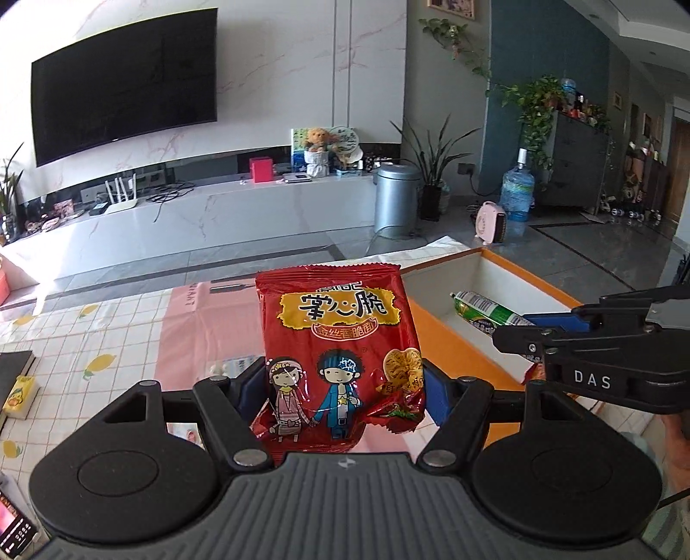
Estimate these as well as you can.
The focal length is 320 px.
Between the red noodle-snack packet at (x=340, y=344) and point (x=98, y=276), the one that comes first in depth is the red noodle-snack packet at (x=340, y=344).
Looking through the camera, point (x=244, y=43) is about 52.1 inches away.
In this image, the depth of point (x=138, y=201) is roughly 57.6 inches.
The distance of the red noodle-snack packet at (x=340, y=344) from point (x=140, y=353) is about 16.8 inches.
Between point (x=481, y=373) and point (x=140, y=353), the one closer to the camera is point (x=481, y=373).
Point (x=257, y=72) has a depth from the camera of 57.1 inches.
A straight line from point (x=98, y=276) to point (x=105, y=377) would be 57.5 inches long.
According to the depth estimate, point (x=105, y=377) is 14.0 inches from the camera.
